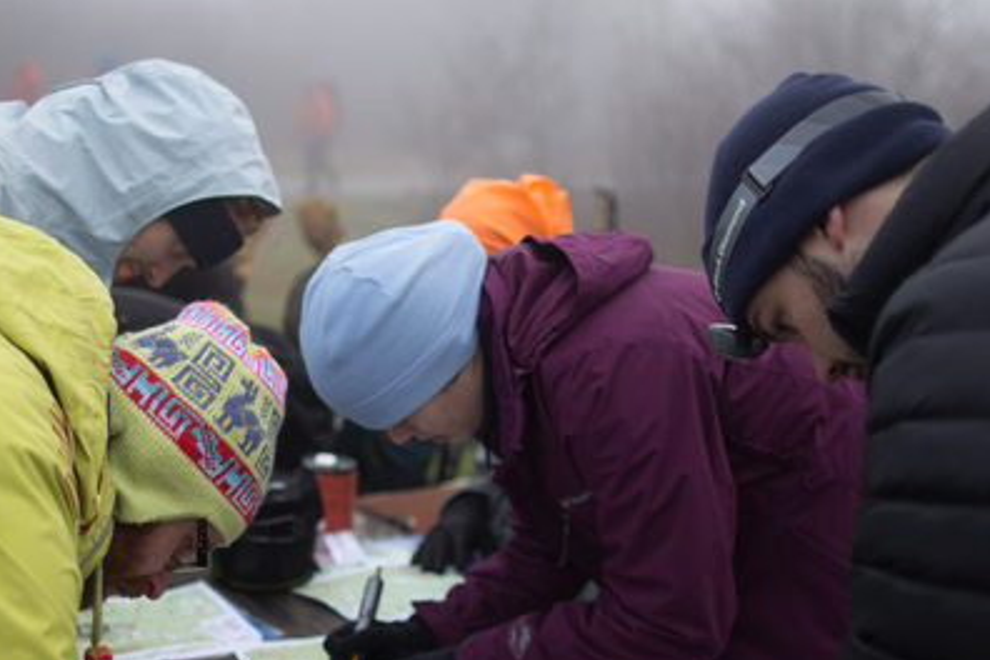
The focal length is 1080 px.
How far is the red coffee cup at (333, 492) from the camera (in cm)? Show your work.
Edges: (324, 452), (349, 530)
True span ≈ 21.8 cm
Span in pixels = sqrt((349 - 324)^2 + (530 - 452)^2) = 82 px
Depth = focal length * true span / span in pixels = 1080 * 21.8 / 82 = 287.1 cm
